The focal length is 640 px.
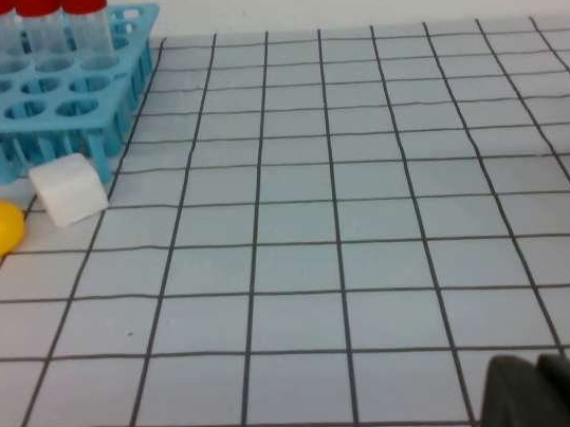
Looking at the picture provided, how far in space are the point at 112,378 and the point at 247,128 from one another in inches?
8.61

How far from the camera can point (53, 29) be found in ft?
1.344

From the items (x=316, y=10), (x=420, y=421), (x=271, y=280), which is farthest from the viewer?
(x=316, y=10)

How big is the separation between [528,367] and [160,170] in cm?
32.9

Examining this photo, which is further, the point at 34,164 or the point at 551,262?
the point at 34,164

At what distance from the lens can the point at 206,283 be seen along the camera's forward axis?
0.325 metres

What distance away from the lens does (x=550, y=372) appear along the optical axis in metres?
0.104

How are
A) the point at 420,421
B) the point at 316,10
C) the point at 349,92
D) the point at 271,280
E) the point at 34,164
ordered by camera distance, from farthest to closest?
the point at 316,10 > the point at 349,92 > the point at 34,164 > the point at 271,280 > the point at 420,421

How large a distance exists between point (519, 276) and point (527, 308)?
0.84 inches

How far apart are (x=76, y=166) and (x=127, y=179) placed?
4.2 cm

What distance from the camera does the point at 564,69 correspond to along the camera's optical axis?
50.0 cm

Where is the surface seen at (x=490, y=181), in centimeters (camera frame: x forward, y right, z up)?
(39.0, 12.3, 1.9)

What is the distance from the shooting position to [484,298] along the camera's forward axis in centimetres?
31.3

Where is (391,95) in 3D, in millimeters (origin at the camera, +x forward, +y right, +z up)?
(477, 79, 87)

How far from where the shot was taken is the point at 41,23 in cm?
40.4

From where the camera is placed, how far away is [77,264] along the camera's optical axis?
0.338m

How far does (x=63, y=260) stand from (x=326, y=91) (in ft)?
0.787

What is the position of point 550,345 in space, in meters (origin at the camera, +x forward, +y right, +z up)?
(0.291, 0.119, -0.059)

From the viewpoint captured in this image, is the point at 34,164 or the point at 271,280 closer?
the point at 271,280

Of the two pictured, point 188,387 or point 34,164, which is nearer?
point 188,387

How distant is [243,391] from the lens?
27.3cm

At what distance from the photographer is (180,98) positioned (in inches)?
18.98

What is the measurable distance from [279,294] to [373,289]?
47 mm
